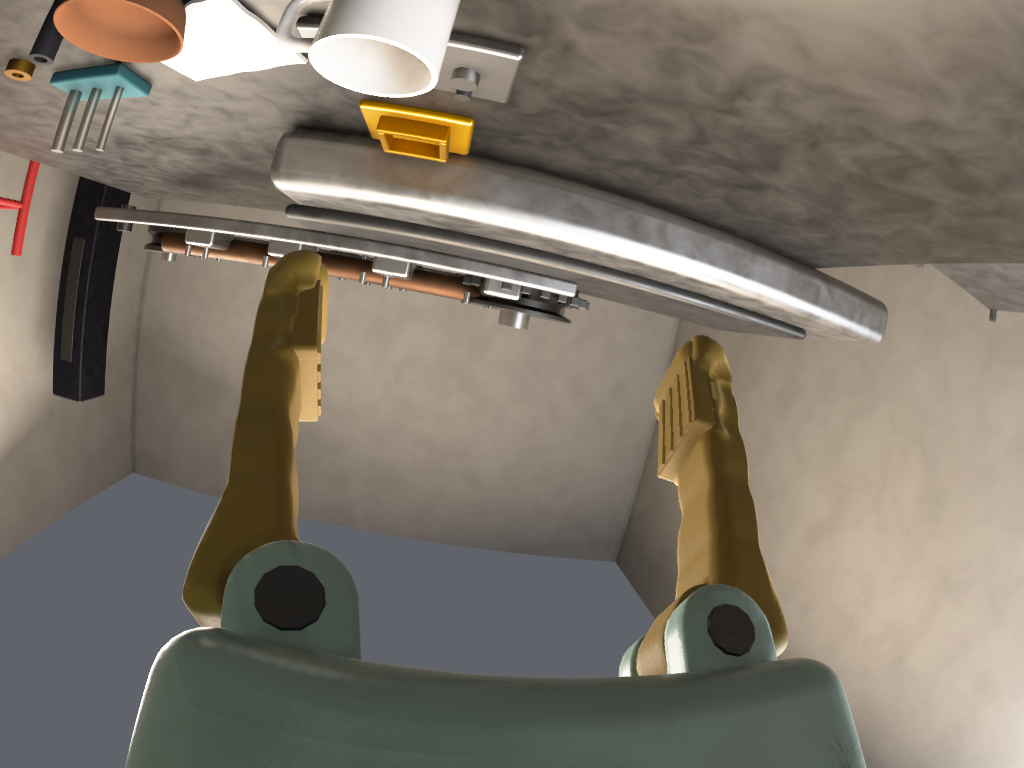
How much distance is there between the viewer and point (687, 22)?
0.24 meters

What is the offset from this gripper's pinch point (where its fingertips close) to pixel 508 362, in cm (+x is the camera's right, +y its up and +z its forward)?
(-2.1, 12.7, 301.8)

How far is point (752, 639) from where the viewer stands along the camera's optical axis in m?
0.06

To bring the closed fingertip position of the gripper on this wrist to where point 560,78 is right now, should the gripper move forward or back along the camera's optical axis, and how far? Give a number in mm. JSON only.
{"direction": "forward", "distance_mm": 234}

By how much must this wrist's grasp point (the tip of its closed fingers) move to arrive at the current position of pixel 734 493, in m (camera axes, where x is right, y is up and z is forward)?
(0.049, -0.038, -0.044)

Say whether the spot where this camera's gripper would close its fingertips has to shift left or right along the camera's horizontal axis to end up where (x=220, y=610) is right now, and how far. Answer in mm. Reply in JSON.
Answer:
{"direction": "left", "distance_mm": 37}

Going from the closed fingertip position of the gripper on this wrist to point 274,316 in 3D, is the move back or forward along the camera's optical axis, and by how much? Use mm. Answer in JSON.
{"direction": "back", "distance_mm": 38}

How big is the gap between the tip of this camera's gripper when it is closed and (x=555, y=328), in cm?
306.2

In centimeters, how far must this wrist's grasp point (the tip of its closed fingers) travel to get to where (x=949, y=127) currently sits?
38.8

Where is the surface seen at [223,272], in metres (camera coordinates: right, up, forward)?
(-1.961, 0.758, 2.771)

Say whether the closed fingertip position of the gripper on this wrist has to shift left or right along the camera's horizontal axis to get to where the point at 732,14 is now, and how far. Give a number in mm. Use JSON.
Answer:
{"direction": "right", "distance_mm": 143}

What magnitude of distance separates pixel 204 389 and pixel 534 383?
2.34m

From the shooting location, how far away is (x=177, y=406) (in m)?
2.85

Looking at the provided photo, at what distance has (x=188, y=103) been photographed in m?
0.48

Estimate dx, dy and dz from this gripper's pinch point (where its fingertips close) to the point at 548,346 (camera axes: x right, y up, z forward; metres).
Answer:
(0.246, 0.236, 3.040)

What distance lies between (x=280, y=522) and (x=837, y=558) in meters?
2.08

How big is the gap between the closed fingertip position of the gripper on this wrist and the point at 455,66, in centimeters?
34.6

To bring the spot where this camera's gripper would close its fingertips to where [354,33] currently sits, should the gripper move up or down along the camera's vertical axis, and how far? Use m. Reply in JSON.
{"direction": "up", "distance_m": 0.187}

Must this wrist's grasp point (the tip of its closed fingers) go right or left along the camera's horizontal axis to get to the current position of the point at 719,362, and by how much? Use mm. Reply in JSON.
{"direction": "right", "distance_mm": 61}

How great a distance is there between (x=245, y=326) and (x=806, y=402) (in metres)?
3.32
